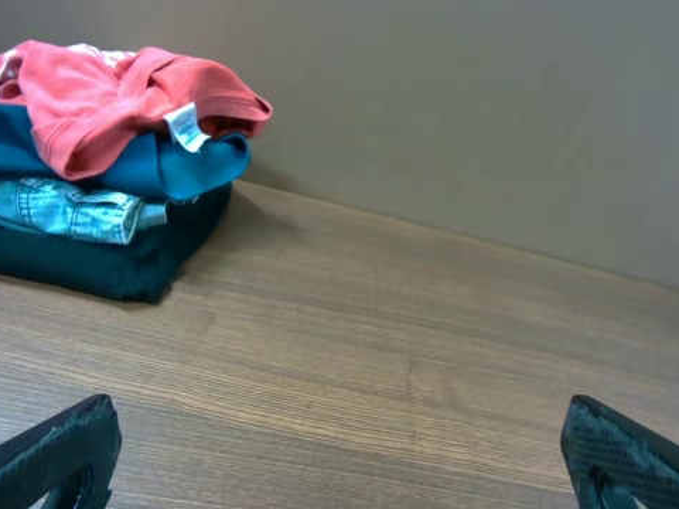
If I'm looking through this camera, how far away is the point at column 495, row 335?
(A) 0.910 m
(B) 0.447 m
B
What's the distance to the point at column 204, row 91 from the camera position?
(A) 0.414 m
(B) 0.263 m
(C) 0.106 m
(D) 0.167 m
A
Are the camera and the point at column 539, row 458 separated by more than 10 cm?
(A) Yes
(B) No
A
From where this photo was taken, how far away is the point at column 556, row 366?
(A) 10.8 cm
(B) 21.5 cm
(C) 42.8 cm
C
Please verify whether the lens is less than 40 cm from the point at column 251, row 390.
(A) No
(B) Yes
B
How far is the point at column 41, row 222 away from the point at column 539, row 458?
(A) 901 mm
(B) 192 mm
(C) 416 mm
C
